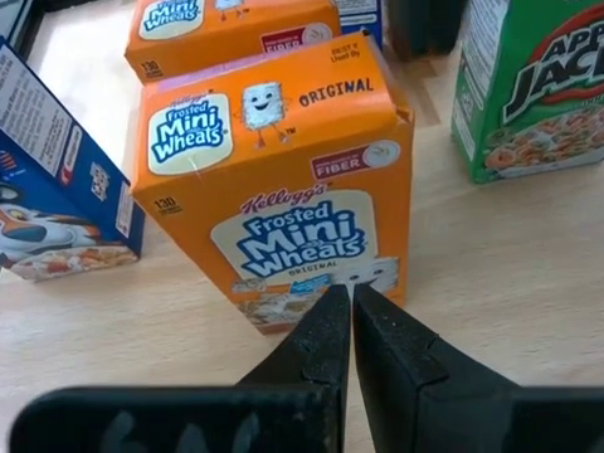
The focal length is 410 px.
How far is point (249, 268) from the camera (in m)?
0.138
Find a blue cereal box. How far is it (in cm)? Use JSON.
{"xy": [16, 186], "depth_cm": 17.4}
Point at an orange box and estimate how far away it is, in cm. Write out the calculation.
Pixel: (272, 181)
Edge pixels: (153, 217), (410, 161)
Apparent span = sqrt((410 - 153)^2 + (217 - 161)^2) = 263 px
Real span: about 7.0 cm
Distance from the camera = focal length * real span / apparent span = 410 * 7.0 / 263 = 10.9 cm
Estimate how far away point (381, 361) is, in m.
0.074
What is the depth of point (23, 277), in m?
0.236
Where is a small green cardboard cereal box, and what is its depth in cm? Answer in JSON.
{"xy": [565, 58], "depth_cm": 16.0}
